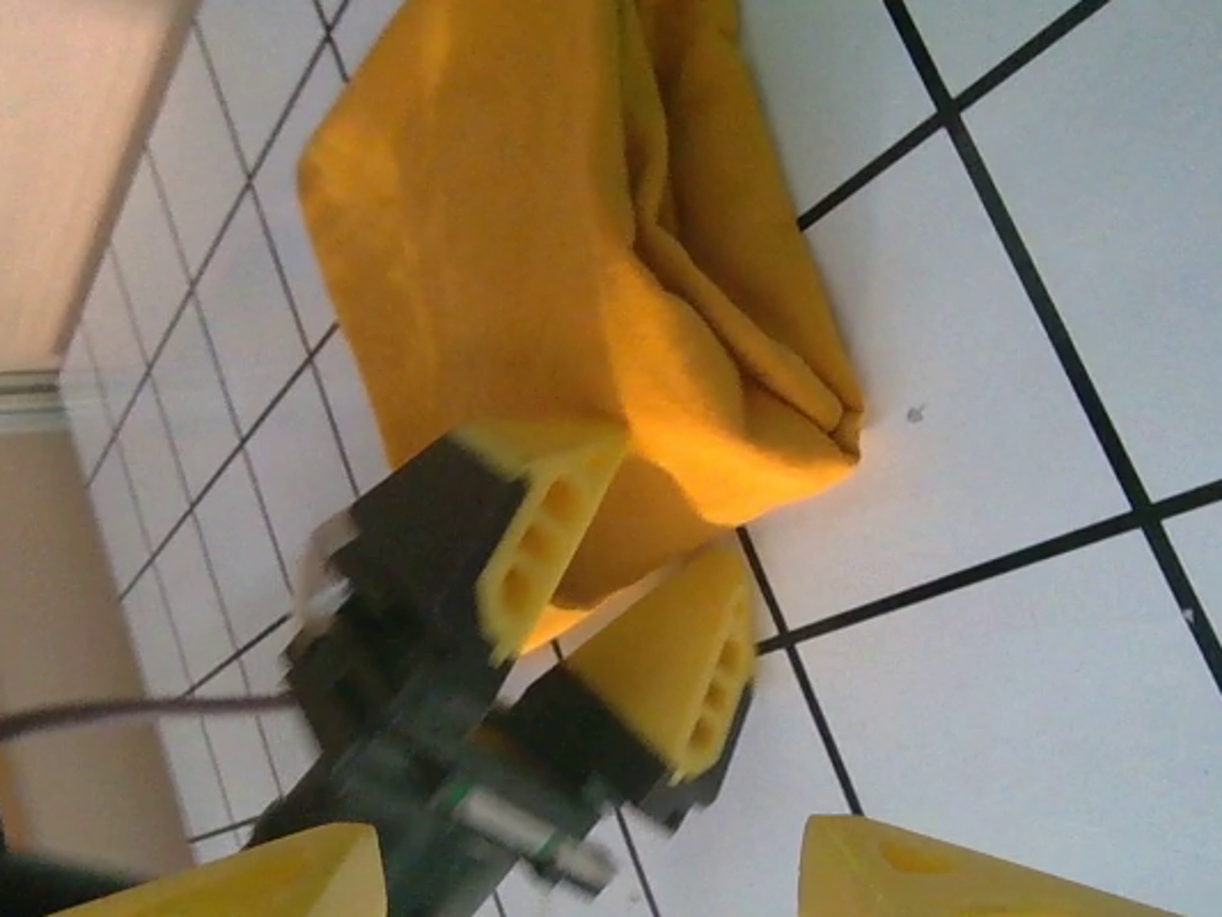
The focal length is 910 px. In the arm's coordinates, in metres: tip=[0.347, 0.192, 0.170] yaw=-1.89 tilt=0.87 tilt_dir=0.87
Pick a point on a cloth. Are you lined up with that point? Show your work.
Cloth: pixel (517, 241)
Spot straight below the gripper: (1117, 595)
Error right in the image ≈ -0.152 m
Error up in the image ≈ 0.089 m
Image right, in the arm's axes = (cos(yaw), sin(yaw)) = (cos(-1.89), sin(-1.89)) = (-0.314, -0.949)
Image up, in the arm's axes = (-sin(yaw), cos(yaw)) = (0.949, -0.314)
Move = error right × image right + error up × image up = -0.152 × (-0.314, -0.949) + 0.089 × (0.949, -0.314) = (0.132, 0.116) m
Goal = tip + move = (0.347, 0.192) + (0.132, 0.116) = (0.479, 0.308) m
Length of the move = √(0.132² + 0.116²) = 0.176 m
Lined up (within 0.02 m)? 0.176 ≥ 0.02, so no
